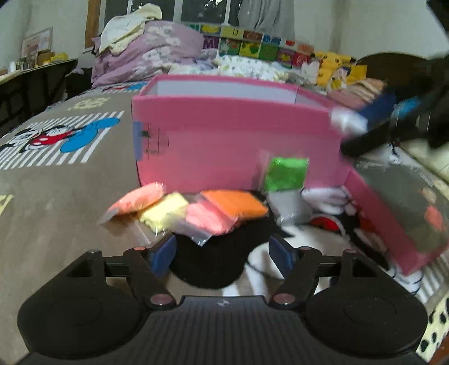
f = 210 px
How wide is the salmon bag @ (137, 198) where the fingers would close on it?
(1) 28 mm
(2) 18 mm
2
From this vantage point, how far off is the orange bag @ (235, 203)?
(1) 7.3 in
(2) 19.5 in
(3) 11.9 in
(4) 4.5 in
1
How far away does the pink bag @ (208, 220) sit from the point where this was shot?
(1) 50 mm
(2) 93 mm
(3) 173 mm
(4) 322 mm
3
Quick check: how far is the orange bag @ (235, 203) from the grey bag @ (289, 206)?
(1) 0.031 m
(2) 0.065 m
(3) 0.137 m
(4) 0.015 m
2
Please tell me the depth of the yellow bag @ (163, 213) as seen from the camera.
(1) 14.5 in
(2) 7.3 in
2
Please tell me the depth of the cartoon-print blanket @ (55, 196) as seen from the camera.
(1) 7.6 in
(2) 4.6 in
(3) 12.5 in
1
